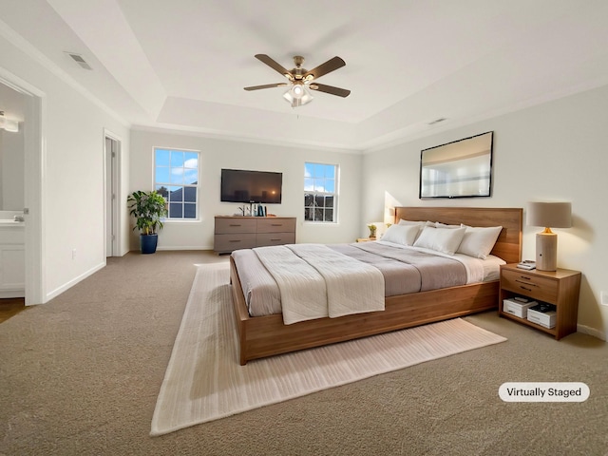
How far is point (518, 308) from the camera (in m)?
2.77
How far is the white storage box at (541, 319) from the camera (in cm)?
252.5
